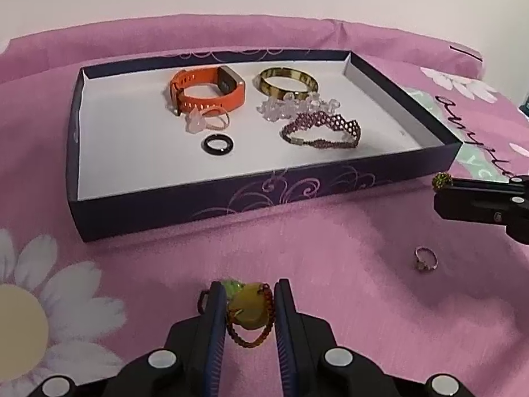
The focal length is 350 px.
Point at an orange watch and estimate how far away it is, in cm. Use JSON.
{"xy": [223, 77], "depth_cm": 30.5}
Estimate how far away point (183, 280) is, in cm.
17.7
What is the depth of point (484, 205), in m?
0.15
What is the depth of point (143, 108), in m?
0.29
